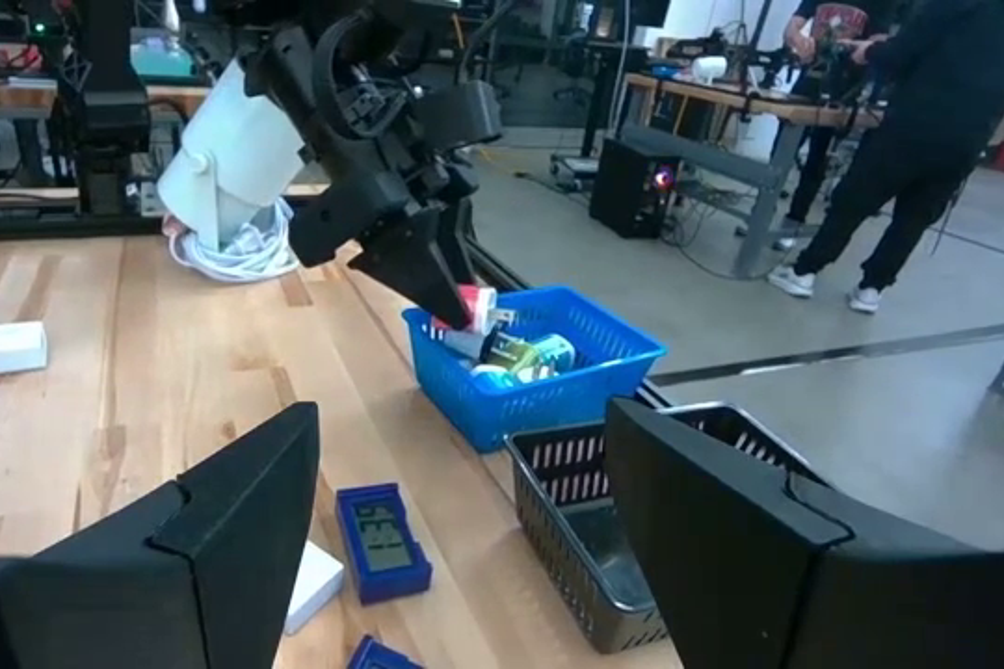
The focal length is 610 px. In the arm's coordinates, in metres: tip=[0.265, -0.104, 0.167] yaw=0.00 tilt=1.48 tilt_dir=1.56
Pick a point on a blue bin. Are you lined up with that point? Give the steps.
Blue bin: at (488, 411)
Where the gripper would land, going straight down: below the image
Offset right in the image ~ 0.040 m
Offset up in the image ~ 0.218 m
Image right, in the arm's axes = (cos(yaw), sin(yaw)) = (cos(0.00), sin(0.00)) = (1.000, 0.000)
Image up, in the arm's axes = (-sin(yaw), cos(yaw)) = (0.000, 1.000)
Move = offset right * image right + offset up * image up = 0.040 * (1.000, 0.000) + 0.218 * (0.000, 1.000) = (0.040, 0.218) m
New position = tip + move = (0.265, -0.104) + (0.040, 0.218) = (0.305, 0.114) m
Distance to move = sqrt(0.040**2 + 0.218**2) = 0.222 m
Lined up (within 0.02 m)? 0.222 >= 0.02, so no
